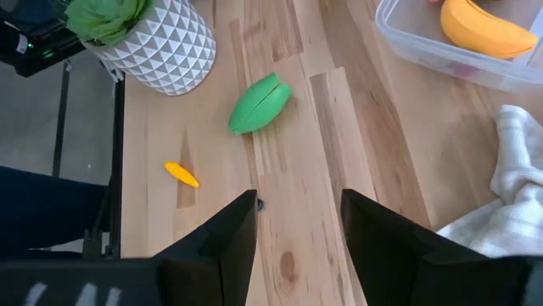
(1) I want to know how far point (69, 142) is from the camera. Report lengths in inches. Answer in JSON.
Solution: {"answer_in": 73.3}
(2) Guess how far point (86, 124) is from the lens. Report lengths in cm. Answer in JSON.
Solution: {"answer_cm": 184.2}
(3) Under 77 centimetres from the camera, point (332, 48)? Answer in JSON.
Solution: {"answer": true}
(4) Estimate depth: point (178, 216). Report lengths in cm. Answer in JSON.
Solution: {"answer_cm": 36.8}
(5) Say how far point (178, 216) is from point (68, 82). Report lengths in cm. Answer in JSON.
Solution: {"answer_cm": 227.7}
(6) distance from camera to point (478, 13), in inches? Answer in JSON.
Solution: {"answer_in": 10.4}
